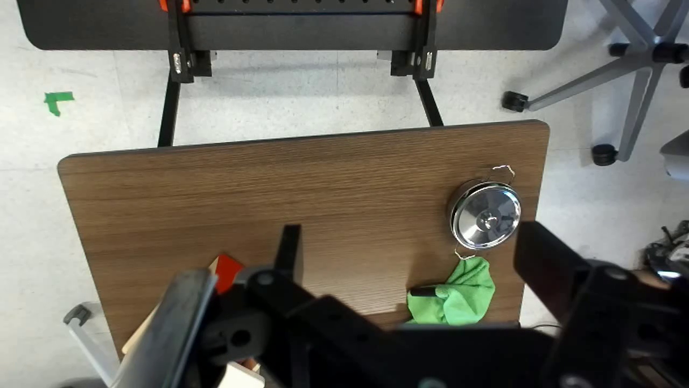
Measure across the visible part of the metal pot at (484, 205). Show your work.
Physical size ≈ 9.8 cm
Opposite edges: (449, 218), (520, 204)
Size in the image = sqrt((520 - 449)^2 + (218 - 204)^2) = 72 px
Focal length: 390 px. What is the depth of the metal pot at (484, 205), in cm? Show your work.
Depth = focal length * physical size / size in the image = 390 * 9.8 / 72 = 53.1 cm
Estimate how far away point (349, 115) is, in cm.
125.4
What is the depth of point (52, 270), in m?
1.352
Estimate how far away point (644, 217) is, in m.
1.645
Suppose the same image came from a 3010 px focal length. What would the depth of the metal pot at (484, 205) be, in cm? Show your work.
Depth = focal length * physical size / size in the image = 3010 * 9.8 / 72 = 409.7 cm
